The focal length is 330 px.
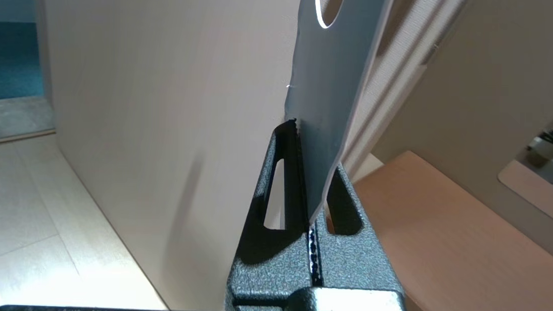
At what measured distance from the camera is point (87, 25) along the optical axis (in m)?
0.73

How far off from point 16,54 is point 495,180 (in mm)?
1913

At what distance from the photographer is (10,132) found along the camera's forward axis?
110.1 cm

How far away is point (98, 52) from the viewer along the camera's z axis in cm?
72.2

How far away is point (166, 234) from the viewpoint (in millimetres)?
749

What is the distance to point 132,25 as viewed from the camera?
0.60 m

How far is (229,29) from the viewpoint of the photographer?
0.44 metres

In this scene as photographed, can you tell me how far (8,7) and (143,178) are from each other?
5.616 ft

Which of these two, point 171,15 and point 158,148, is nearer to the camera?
point 171,15

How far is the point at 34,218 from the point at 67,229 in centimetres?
10.0

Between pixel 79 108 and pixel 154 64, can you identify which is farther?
pixel 79 108

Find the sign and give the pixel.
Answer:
(333, 93)

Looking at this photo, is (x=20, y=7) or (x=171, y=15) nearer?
(x=171, y=15)

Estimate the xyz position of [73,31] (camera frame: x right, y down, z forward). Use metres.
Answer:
(-0.511, -0.312, 0.790)

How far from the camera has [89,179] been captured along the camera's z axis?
39.26 inches

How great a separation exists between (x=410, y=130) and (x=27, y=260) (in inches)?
43.09

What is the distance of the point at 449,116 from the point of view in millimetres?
845

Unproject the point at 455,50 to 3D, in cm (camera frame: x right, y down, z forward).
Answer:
(43.3, -25.5, 78.9)
